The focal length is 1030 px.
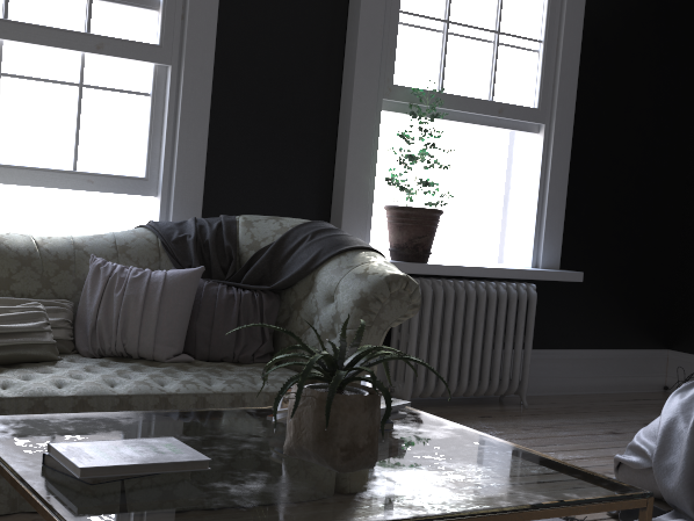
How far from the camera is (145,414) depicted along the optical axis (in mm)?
2942

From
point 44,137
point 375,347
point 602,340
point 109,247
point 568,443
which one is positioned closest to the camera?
point 375,347

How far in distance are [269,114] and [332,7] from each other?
0.78 m

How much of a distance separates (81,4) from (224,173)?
4.05 ft

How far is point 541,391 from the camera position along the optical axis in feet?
24.2

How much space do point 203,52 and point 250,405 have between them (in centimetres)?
226

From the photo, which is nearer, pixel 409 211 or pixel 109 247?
pixel 109 247

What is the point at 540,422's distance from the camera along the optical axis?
6.37 meters

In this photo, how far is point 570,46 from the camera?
7.11 meters

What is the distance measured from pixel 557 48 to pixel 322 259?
3107 mm

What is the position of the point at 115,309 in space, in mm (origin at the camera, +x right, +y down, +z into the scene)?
(-1036, 218, 4574)

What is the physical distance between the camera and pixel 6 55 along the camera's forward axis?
515cm

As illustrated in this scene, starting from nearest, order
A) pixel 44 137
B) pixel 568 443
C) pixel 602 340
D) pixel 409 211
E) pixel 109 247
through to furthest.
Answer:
pixel 109 247, pixel 44 137, pixel 568 443, pixel 409 211, pixel 602 340

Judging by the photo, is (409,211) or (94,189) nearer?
(94,189)

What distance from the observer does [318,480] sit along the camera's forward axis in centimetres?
241

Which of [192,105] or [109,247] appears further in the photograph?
[192,105]

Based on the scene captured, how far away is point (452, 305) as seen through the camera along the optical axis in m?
6.42

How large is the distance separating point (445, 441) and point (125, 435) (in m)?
0.91

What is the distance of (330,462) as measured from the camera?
2.49 metres

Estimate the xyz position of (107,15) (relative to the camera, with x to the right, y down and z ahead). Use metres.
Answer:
(-1.26, -1.29, 5.37)

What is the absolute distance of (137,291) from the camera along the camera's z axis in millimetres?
4609

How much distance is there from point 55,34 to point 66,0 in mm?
194

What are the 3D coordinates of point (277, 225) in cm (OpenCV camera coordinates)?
(-34, -17, 512)
